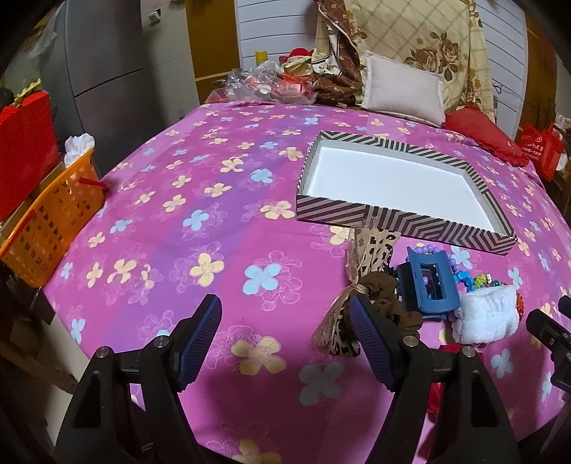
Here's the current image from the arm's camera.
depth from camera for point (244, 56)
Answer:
~92.4 cm
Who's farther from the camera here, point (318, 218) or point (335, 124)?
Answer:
point (335, 124)
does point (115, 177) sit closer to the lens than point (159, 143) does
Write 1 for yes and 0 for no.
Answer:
1
